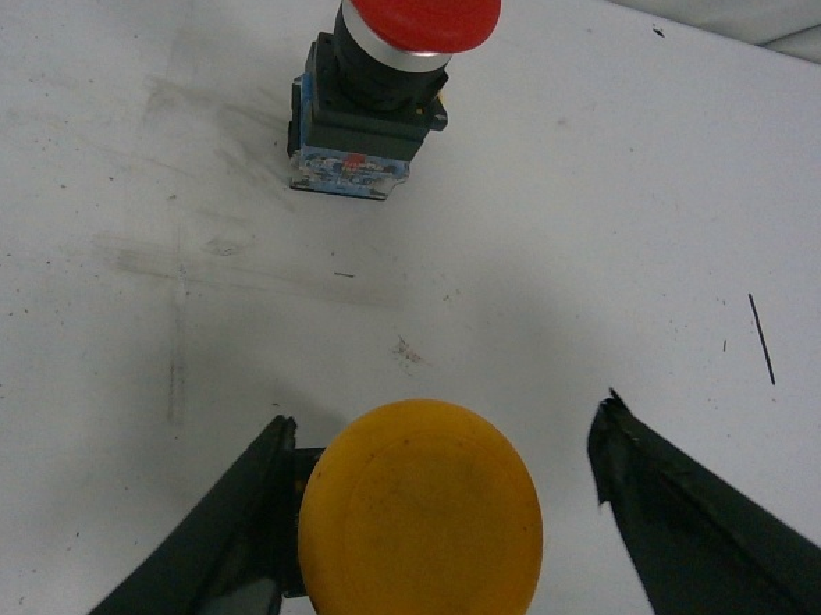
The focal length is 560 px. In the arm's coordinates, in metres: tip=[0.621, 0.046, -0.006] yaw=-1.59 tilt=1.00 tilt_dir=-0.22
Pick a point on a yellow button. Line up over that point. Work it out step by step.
Yellow button: pixel (420, 512)
Where the gripper would land: (420, 420)
Error right in the image ≈ -0.008 m
Error up in the image ≈ -0.016 m
Image right, in the arm's axes = (cos(yaw), sin(yaw)) = (cos(-1.59), sin(-1.59)) = (-0.019, -1.000)
Image up, in the arm's axes = (-sin(yaw), cos(yaw)) = (1.000, -0.019)
Move = error right · image right + error up · image up = -0.008 · (-0.019, -1.000) + (-0.016) · (1.000, -0.019) = (-0.016, 0.008) m
Goal = tip + move = (0.621, 0.046) + (-0.016, 0.008) = (0.605, 0.054) m
Length of the move = √((-0.016)² + 0.008²) = 0.018 m
Lined up already (within 0.02 m)? 0.018 < 0.02, so yes
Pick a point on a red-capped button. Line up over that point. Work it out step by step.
Red-capped button: pixel (404, 39)
Where the gripper would land: (420, 420)
Error right in the image ≈ -0.009 m
Error up in the image ≈ 0.075 m
Image right, in the arm's axes = (cos(yaw), sin(yaw)) = (cos(-1.59), sin(-1.59)) = (-0.019, -1.000)
Image up, in the arm's axes = (-sin(yaw), cos(yaw)) = (1.000, -0.019)
Move = error right · image right + error up · image up = -0.009 · (-0.019, -1.000) + 0.075 · (1.000, -0.019) = (0.075, 0.008) m
Goal = tip + move = (0.621, 0.046) + (0.075, 0.008) = (0.696, 0.054) m
Length of the move = √(0.075² + 0.008²) = 0.075 m
Lined up already (within 0.02 m)? 0.075 ≥ 0.02, so no
